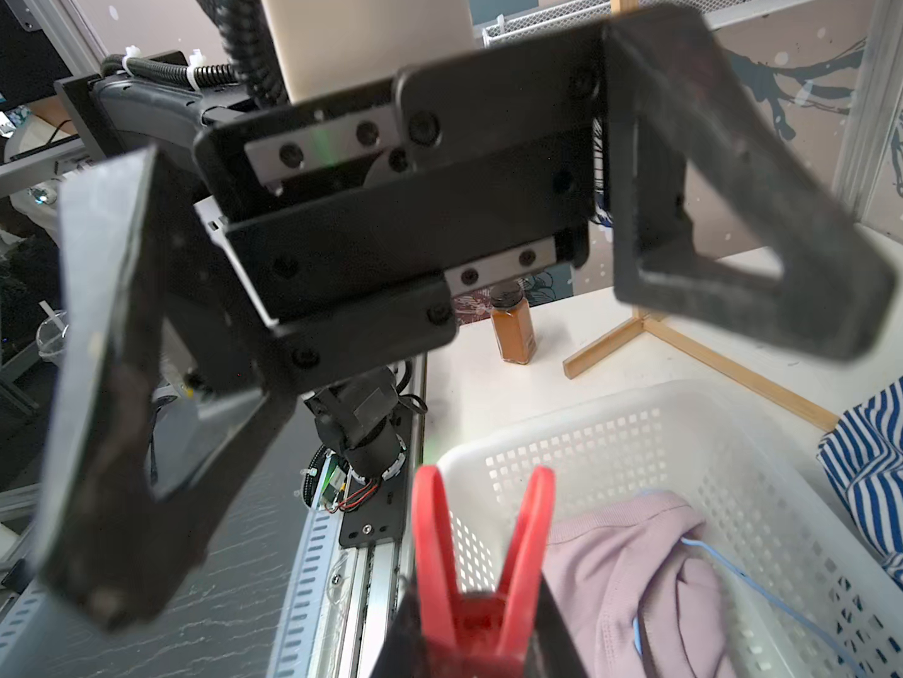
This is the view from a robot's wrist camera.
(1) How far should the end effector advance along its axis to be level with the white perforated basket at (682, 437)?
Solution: Around 25.9 cm forward.
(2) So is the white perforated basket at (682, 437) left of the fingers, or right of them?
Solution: Right!
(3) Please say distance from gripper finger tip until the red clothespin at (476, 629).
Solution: Looks like 1.2 cm.
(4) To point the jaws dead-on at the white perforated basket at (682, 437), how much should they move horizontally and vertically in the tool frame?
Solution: The gripper should go 19.5 cm right and 16.5 cm down.
